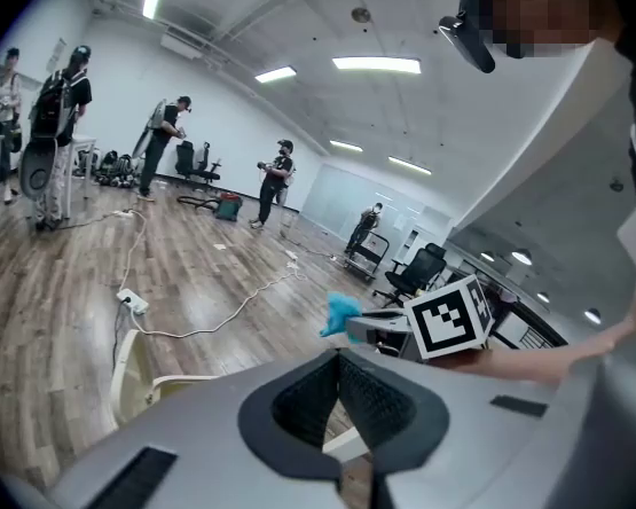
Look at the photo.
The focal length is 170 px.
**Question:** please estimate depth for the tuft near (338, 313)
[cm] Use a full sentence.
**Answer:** From the lens, the tuft near (338, 313) is about 27.5 cm away.

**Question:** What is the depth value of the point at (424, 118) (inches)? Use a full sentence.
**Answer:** The point at (424, 118) appears at a camera distance of 105.7 in.

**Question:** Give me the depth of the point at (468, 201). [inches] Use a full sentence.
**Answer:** The distance between the lens and the point at (468, 201) is 144.9 in.

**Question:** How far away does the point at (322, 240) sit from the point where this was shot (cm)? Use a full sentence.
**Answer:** Seen from the camera, the point at (322, 240) lies at a depth of 437.2 cm.

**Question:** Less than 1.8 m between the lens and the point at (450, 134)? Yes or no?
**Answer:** no

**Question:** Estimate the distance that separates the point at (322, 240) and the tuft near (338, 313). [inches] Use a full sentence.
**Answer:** The tuft near (338, 313) lies at a distance from the point at (322, 240) of about 162.3 in.

